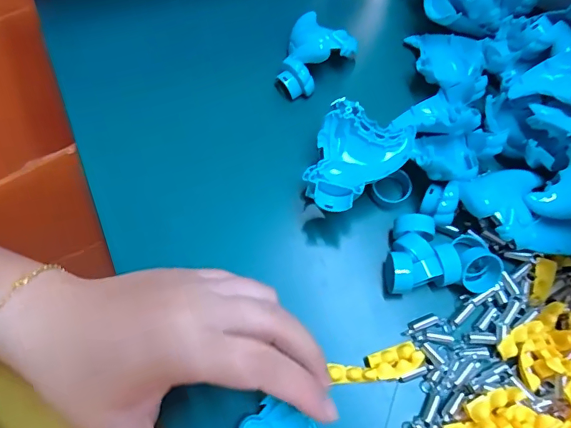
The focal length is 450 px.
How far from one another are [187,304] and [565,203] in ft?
0.744

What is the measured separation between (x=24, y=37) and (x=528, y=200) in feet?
2.516

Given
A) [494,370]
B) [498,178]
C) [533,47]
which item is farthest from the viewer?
[533,47]

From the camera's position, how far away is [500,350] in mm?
260

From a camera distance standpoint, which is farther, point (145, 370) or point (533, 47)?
point (533, 47)

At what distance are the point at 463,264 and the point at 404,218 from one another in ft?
0.142

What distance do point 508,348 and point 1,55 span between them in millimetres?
828

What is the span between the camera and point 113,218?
0.553 metres

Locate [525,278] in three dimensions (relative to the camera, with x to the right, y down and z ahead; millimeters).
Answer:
(148, 40, 277)

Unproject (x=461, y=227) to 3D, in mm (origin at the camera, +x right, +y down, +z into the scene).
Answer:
(115, 8, 293)

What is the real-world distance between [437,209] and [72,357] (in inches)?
8.59

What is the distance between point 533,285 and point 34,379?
0.908 feet

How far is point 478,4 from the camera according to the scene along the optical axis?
12.36 inches

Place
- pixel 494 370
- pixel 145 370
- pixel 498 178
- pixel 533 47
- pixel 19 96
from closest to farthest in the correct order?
1. pixel 145 370
2. pixel 494 370
3. pixel 498 178
4. pixel 533 47
5. pixel 19 96

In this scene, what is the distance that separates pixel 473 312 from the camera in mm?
276

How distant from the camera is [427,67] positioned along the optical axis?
31.4cm

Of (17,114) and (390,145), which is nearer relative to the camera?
(390,145)

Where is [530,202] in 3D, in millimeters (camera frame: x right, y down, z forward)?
(150, -7, 274)

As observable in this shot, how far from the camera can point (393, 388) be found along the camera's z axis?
26.4cm

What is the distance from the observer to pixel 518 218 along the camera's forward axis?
0.872ft

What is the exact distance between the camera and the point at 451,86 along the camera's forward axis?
319 mm

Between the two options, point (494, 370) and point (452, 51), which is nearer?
point (494, 370)

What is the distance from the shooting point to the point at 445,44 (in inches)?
13.41
